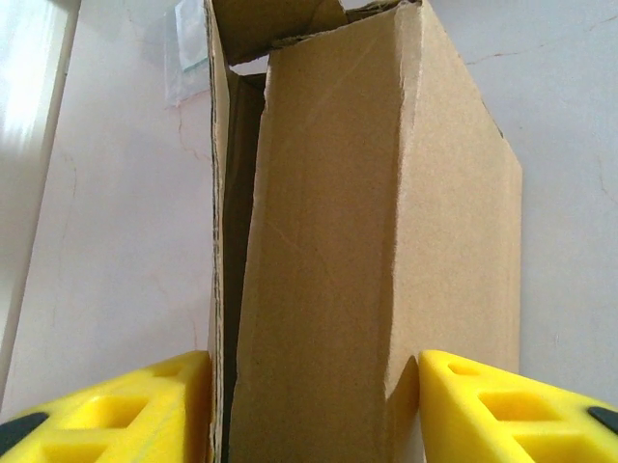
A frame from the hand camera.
the box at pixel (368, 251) depth along approach from the jaw tips: 0.3 inches
the box L/R of the gripper: Right
required vertical end effector shift to the box, wrist frame: Up: 1.2 inches
